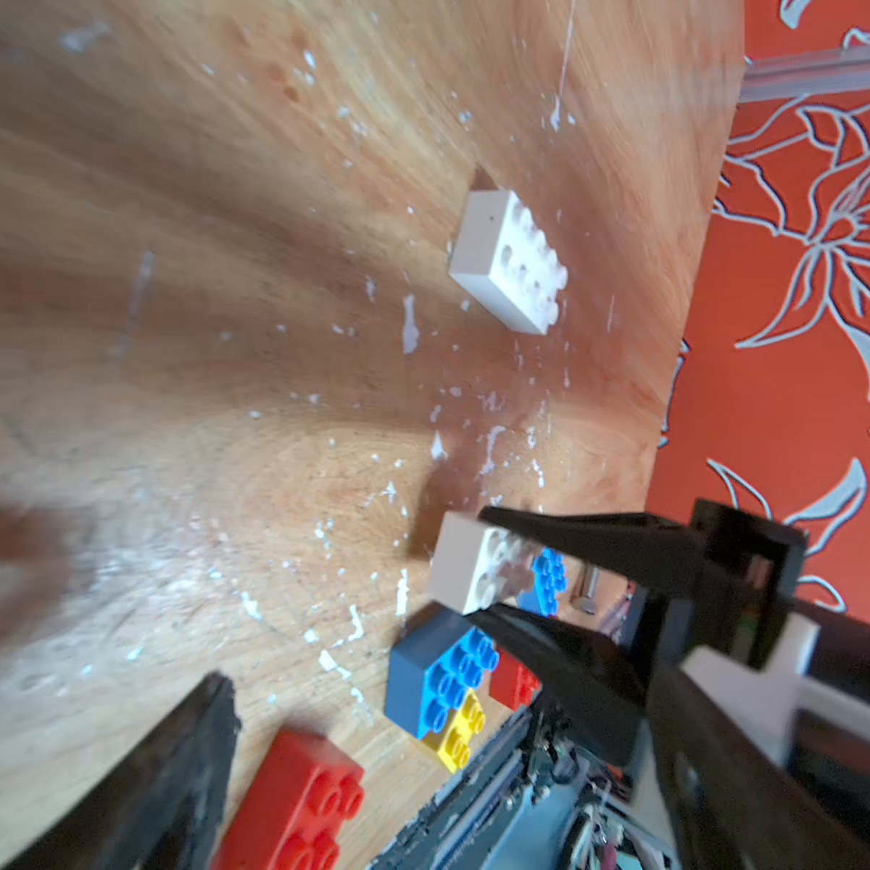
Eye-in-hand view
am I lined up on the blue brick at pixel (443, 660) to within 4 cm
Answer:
no
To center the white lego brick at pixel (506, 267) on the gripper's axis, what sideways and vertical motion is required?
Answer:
Slide 3.0 cm right and 5.4 cm up.
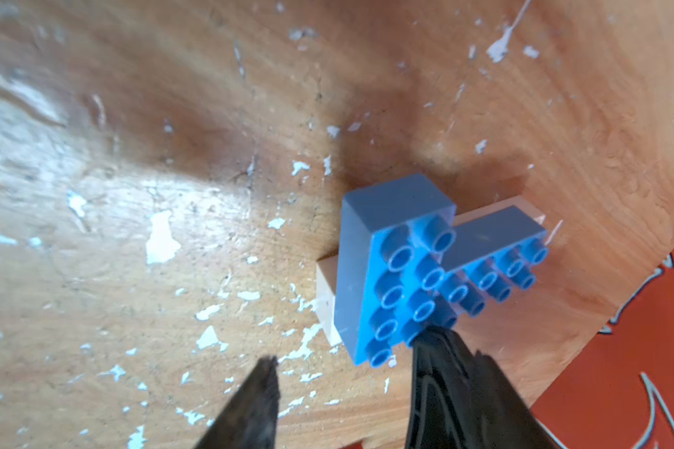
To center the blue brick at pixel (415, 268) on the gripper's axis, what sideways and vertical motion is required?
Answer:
Slide 1.9 cm right and 0.6 cm up.
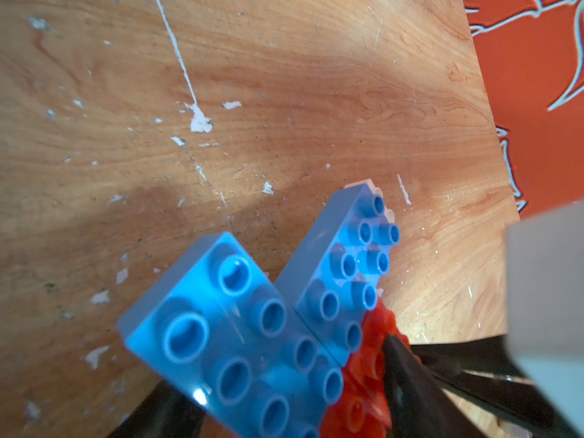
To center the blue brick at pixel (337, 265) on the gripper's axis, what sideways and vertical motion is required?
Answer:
Slide 1.9 cm right and 3.2 cm up.
